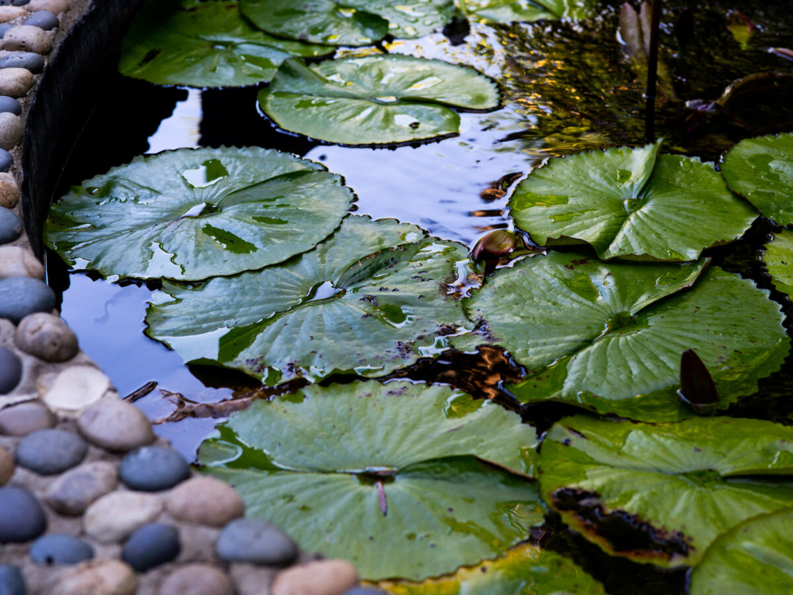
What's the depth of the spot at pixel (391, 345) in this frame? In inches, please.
About 39.8 inches.

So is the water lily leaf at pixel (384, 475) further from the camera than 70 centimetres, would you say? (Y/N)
Y.

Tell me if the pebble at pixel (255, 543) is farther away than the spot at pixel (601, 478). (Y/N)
N.

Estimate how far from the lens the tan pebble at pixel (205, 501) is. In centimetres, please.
About 74.1 centimetres.

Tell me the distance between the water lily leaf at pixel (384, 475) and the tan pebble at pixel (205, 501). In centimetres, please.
About 17.1 centimetres.

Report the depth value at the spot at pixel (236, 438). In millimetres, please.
About 902 millimetres.

